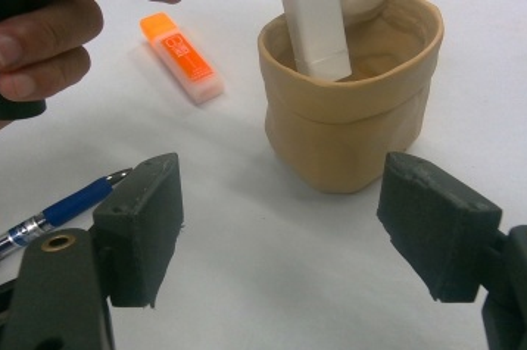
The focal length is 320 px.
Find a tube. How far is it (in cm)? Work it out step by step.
Position in the image: (318, 37)
Edge pixels: (292, 43), (344, 35)
Apparent span = √((344 − 292)² + (43 − 35)²) = 53 px
True span ≈ 2.3 cm
Depth = focal length × true span / apparent span = 320 × 2.3 / 53 = 13.9 cm
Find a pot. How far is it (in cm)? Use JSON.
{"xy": [345, 138], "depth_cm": 13.5}
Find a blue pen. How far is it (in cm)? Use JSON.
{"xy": [58, 213], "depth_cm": 18.0}
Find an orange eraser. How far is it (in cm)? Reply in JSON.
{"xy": [181, 56], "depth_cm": 24.3}
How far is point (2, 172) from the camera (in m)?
0.216
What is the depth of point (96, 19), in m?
0.139
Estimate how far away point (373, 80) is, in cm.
11.3
